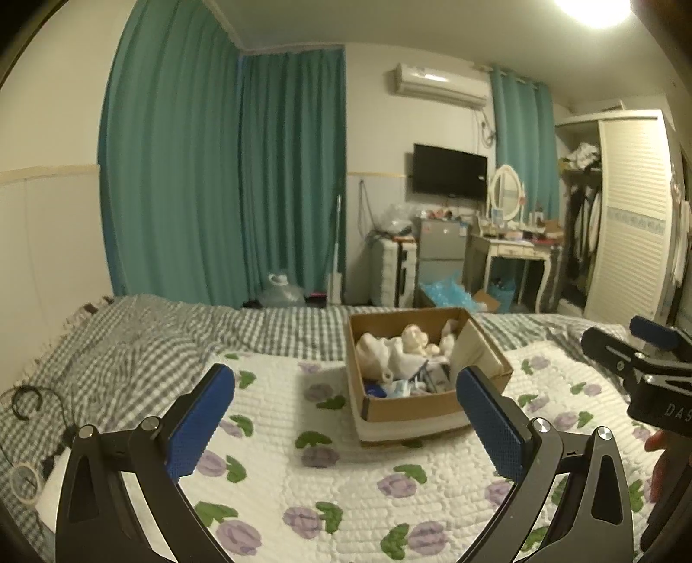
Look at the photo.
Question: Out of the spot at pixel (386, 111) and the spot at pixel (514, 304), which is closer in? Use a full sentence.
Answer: From the camera's viewpoint, the closer of the spot at pixel (386, 111) and the spot at pixel (514, 304) is the spot at pixel (386, 111).

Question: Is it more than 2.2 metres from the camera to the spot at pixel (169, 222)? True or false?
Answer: false

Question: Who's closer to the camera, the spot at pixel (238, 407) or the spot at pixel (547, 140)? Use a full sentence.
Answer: Between the spot at pixel (238, 407) and the spot at pixel (547, 140), the one that comes first in depth is the spot at pixel (238, 407).

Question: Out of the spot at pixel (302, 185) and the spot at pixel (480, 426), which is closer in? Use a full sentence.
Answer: Of the spot at pixel (302, 185) and the spot at pixel (480, 426), the lower depth value goes to the spot at pixel (480, 426).

